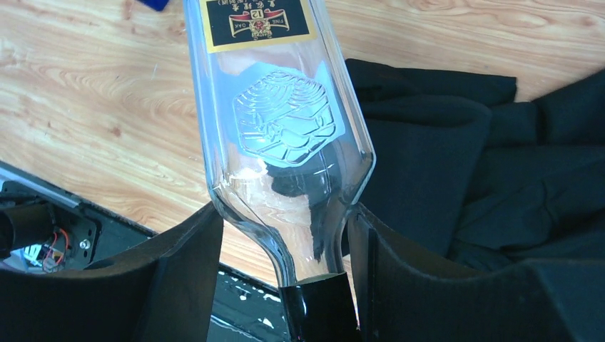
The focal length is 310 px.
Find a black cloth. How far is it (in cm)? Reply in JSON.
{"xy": [486, 187], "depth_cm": 23.8}
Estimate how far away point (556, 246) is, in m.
0.24
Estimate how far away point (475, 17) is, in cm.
30.2
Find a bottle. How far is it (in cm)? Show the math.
Position in the image: (290, 159)
Edge pixels: (206, 178), (375, 156)
Apparent size = sqrt((375 - 206)**2 + (178 - 156)**2) = 170 px
Real size ~ 6.4 cm
Distance = focal length * real size / apparent size = 310 * 6.4 / 170 = 11.7 cm
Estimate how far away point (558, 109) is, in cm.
26.3
